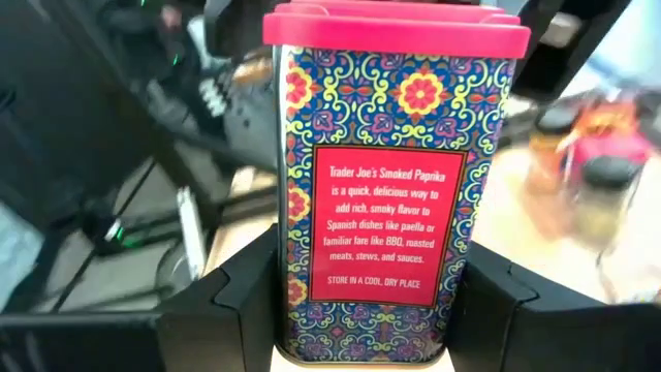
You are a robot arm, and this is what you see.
I'd like the distance from the camera to the spot at [462, 220]. -> The depth is 7.1 centimeters.
I'd like the distance from the camera to the spot at [237, 284]. -> The depth is 6.7 centimeters.
I'd like the distance from the camera to the spot at [546, 62]. -> The depth is 14.8 centimeters.
I'd like the distance from the camera to the spot at [466, 110]. -> The depth is 6.2 centimeters.
I'd like the distance from the camera to the spot at [349, 48]. -> The depth is 5.8 centimeters.
I'd like the distance from the camera to the spot at [562, 217]. -> The depth is 43.8 centimeters.
Compute the depth of the spot at [75, 283] in camera coordinates. -> Depth: 210.4 centimeters.
I need the actual distance from the spot at [562, 217] to the spot at [466, 110], not the on-screen one. -> It's about 47.3 centimeters.
